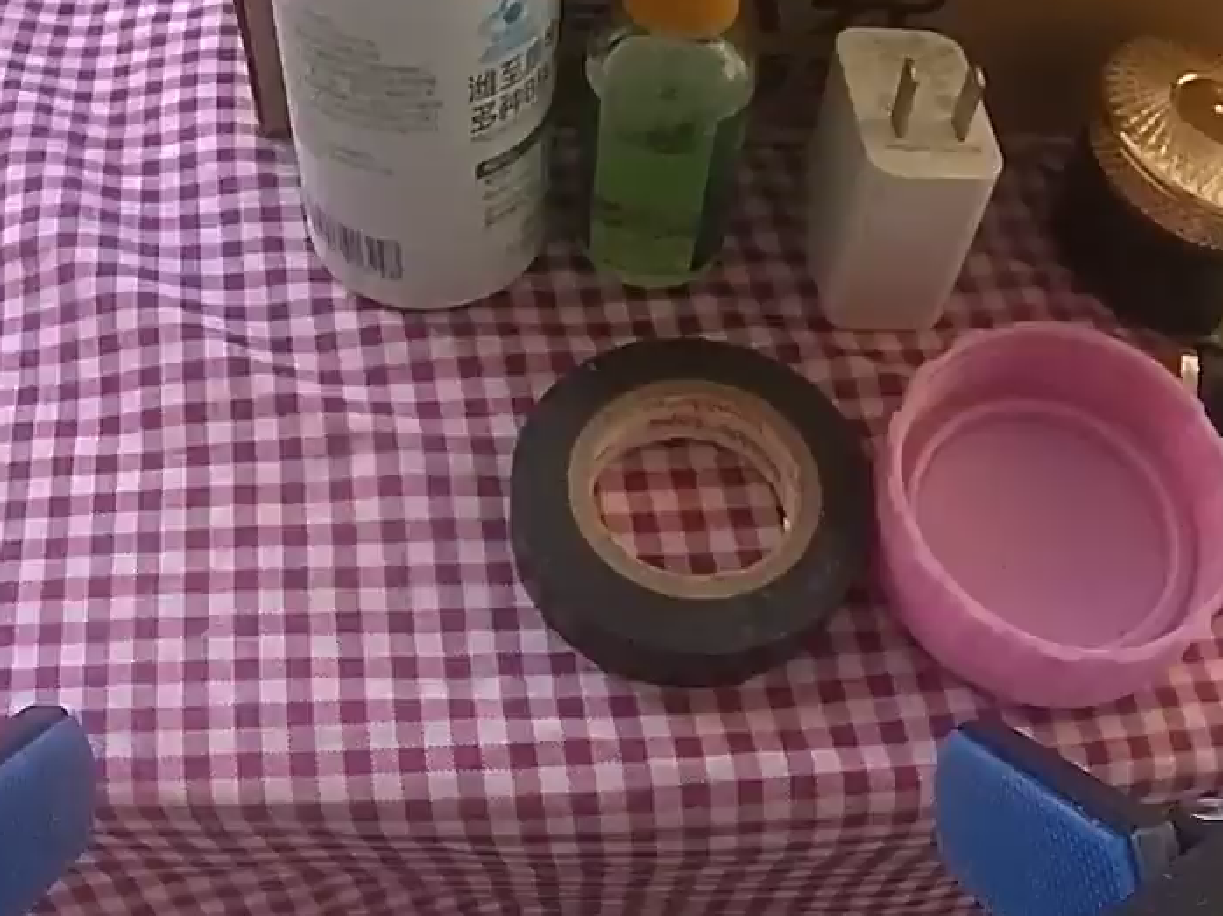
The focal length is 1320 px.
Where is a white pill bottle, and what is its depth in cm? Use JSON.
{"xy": [416, 30], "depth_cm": 20.6}
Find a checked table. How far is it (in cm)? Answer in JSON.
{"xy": [163, 403], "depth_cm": 25.2}
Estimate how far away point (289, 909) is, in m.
0.232
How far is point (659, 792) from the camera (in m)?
0.212
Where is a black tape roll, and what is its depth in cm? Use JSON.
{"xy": [682, 503], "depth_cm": 23.8}
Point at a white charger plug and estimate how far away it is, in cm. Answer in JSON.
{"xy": [903, 177], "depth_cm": 22.9}
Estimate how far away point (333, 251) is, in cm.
26.1
